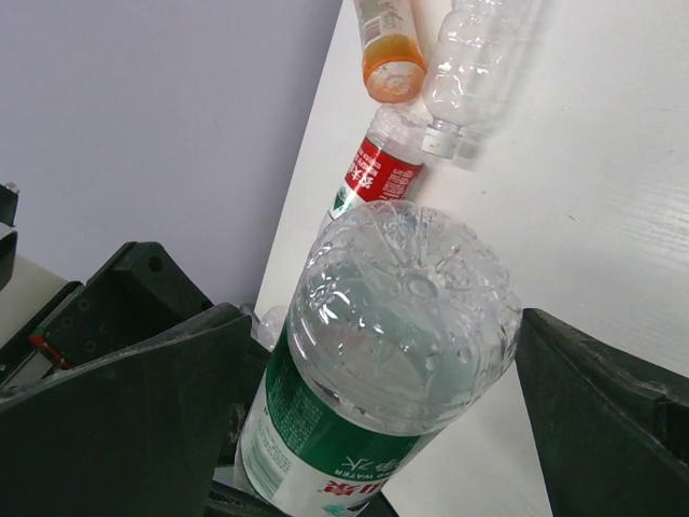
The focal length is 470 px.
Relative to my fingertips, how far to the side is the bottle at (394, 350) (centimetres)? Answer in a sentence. The lateral move that lines the hand up with the bottle at (394, 350) is 0.5 cm to the right.
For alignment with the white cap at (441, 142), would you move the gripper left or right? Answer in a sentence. To center on the white cap at (441, 142), the arm must translate right.
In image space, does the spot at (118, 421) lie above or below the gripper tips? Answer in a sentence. The spot at (118, 421) appears below the gripper tips in the picture.
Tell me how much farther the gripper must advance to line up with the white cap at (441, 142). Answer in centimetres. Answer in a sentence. The approach depth from the fingertips to the white cap at (441, 142) is about 25.1 cm.
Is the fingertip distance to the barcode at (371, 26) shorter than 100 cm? yes
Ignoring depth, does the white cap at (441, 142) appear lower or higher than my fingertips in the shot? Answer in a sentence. The white cap at (441, 142) is higher in the shot.
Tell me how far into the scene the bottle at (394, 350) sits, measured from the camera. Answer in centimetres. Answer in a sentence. From the viewpoint of this photo, the bottle at (394, 350) is 12.1 cm away.
